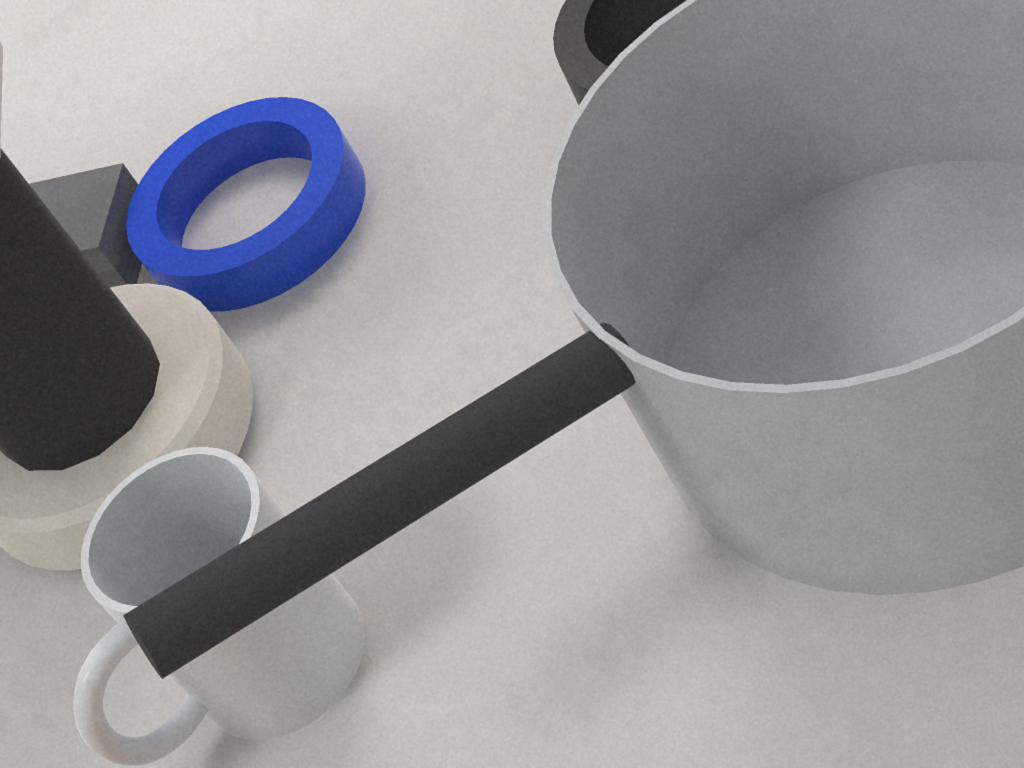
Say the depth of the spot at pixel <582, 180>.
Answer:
It's 702 mm away.
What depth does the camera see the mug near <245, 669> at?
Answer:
About 696 mm from the camera.
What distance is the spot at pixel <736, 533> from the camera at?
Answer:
Around 685 mm.
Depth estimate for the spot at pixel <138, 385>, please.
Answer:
It's 803 mm away.
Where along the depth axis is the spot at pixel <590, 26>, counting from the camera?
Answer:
I'd estimate 842 mm.
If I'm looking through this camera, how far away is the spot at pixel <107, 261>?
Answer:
Depth: 896 mm.
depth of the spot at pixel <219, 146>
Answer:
Roughly 925 mm.
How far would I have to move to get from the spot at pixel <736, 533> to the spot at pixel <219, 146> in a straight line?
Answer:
Just about 356 mm.
